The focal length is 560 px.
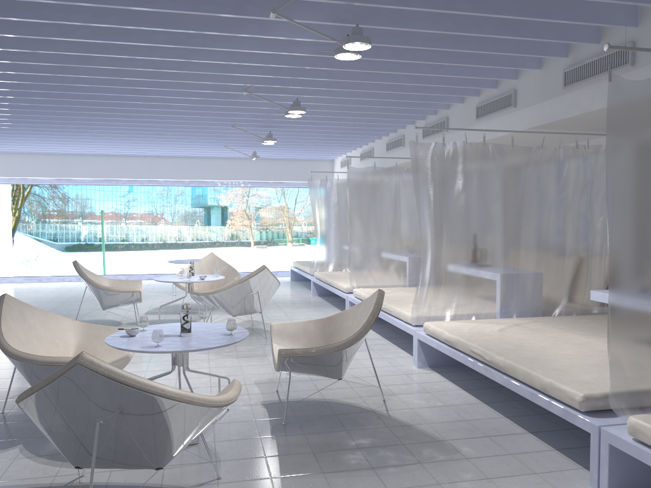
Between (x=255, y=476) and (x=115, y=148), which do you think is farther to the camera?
(x=115, y=148)

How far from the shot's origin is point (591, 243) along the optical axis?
16.6 feet

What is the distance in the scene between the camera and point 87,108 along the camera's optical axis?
21.3 ft

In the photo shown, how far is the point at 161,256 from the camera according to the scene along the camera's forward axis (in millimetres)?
12875

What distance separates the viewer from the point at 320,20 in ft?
11.6

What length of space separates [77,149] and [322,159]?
4675mm

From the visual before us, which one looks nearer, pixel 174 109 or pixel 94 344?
pixel 94 344

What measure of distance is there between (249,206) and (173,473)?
10.8 metres

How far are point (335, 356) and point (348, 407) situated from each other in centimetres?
53

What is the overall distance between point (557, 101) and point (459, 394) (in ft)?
7.89

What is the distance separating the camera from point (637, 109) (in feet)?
8.10

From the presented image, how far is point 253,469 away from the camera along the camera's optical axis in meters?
2.75

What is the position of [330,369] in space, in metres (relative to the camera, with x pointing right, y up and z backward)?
(0.03, -0.76, -3.42)

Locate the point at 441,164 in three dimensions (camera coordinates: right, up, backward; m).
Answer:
(0.96, 0.66, -4.67)

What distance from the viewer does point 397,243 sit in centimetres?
696

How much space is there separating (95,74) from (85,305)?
13.6ft

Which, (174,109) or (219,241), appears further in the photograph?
(219,241)

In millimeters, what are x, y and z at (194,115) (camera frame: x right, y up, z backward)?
(-1567, 1536, -6762)

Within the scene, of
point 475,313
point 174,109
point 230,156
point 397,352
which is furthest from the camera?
point 230,156

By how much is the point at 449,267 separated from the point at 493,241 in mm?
440

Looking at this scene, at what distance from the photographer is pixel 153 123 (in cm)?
733

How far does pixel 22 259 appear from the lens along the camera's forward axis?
40.2ft

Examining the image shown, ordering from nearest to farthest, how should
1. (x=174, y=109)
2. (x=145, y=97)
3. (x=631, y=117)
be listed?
(x=631, y=117)
(x=145, y=97)
(x=174, y=109)
